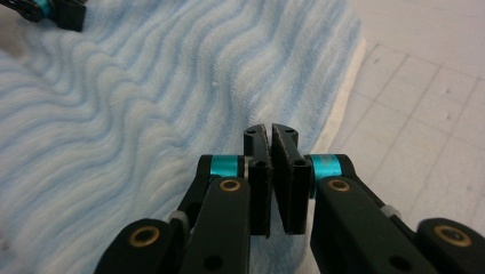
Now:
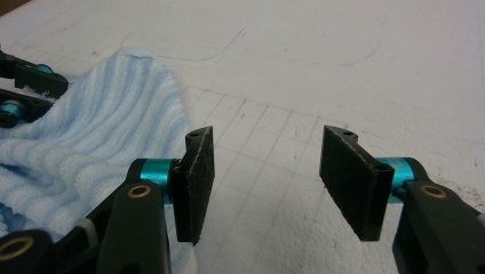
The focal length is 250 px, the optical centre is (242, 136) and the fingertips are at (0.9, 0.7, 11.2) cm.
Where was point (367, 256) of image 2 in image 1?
out of view
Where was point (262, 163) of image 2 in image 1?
[406, 117]
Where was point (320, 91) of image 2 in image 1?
[480, 49]
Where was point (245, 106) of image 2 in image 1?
[378, 51]
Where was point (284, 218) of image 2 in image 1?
[440, 182]
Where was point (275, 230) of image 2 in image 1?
[429, 193]
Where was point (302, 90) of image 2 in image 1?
[454, 45]
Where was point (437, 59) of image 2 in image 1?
out of view
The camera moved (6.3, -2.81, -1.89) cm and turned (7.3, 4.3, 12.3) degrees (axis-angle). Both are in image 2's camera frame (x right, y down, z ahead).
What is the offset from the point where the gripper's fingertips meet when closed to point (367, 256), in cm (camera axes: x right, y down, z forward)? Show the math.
In image 1: out of view, so can't triangulate
Estimated depth ≈ 11.8 cm
Right of the camera = (x - centre x) * depth / focal length = (367 - 242) * 11.8 / 250 = 5.9 cm
Down from the camera = (y - centre y) * depth / focal length = (256 - 136) * 11.8 / 250 = 5.7 cm
Offset = (right, down, depth) - fingertips = (5.9, 5.7, 11.8) - (0.9, 0.7, 11.2) = (5.0, 5.0, 0.6) cm
If I closed now, would that point be between the fingertips? no
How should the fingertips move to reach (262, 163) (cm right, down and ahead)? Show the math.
In image 1: (406, 117)
Lens distortion: small
With the camera's turn undone = (406, 117) rotated by (-7.3, -4.3, -12.3) degrees = (375, 118)
Parallax in x = 375 - 262 = 113 px
Pixels from centre = 375 - 242 = 133 px
Depth = (focal length * move right - pixels from centre * move ahead) / parallax = (250 * 6.3 - 133 * (-1.89)) / 113 = (1575 - (-251.37)) / 113 = 1826.37 / 113 = 16.2 cm
Right of the camera = (x - centre x) * depth / focal length = (262 - 242) * 16.2 / 250 = 1.3 cm
Down from the camera = (y - centre y) * depth / focal length = (163 - 136) * 16.2 / 250 = 1.7 cm
Offset = (right, down, depth) - fingertips = (1.3, 1.7, 16.2) - (0.9, 0.7, 11.2) = (0.4, 1.0, 5.0) cm
If I closed now, would that point be between the fingertips? no
